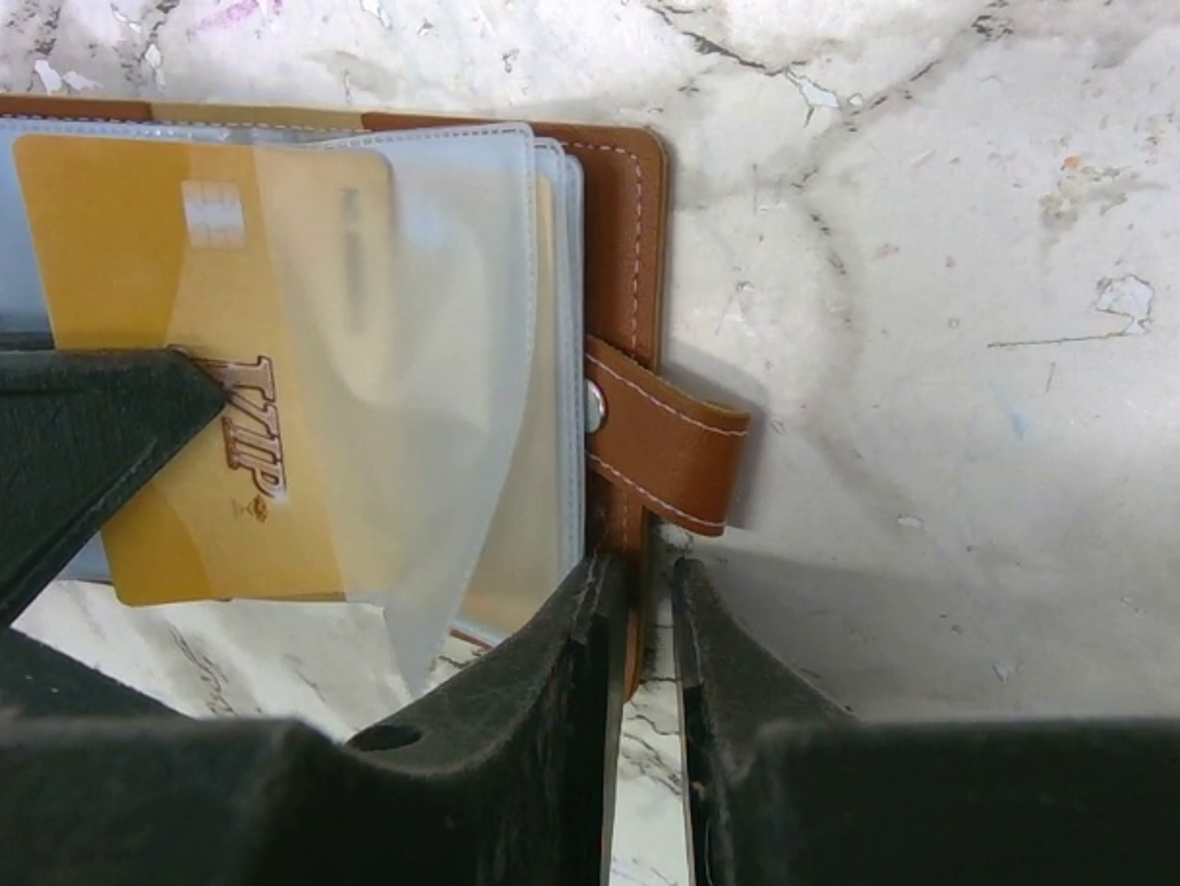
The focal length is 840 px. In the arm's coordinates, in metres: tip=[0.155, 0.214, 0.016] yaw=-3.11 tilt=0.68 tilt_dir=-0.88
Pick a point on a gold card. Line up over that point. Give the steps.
Gold card: at (149, 211)
Where the gripper would land: (658, 565)
Gap right in the picture ≈ -0.072 m
Gap up in the picture ≈ 0.063 m
Picture right, in the arm's axes = (cos(yaw), sin(yaw)) = (cos(-3.11), sin(-3.11)) = (-1.000, -0.032)
Picture up, in the arm's axes = (-sin(yaw), cos(yaw)) = (0.032, -1.000)
Move = gap right × picture right + gap up × picture up = -0.072 × (-1.000, -0.032) + 0.063 × (0.032, -1.000) = (0.074, -0.061) m
New position = tip + move = (0.155, 0.214) + (0.074, -0.061) = (0.229, 0.153) m
Length of the move = √(0.074² + (-0.061)²) = 0.096 m
Lined up already (within 0.02 m)? 0.096 ≥ 0.02, so no
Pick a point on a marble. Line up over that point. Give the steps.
Marble: at (1078, 291)
Where the gripper would land: (658, 565)
Gap right in the picture ≈ 0.063 m
Gap up in the picture ≈ 0.053 m
Picture right, in the arm's axes = (cos(yaw), sin(yaw)) = (cos(-3.11), sin(-3.11)) = (-1.000, -0.032)
Picture up, in the arm's axes = (-sin(yaw), cos(yaw)) = (0.032, -1.000)
Move = gap right × picture right + gap up × picture up = 0.063 × (-1.000, -0.032) + 0.053 × (0.032, -1.000) = (-0.061, -0.055) m
New position = tip + move = (0.155, 0.214) + (-0.061, -0.055) = (0.094, 0.159) m
Length of the move = √((-0.061)² + (-0.055)²) = 0.082 m
Lined up already (within 0.02 m)? 0.082 ≥ 0.02, so no
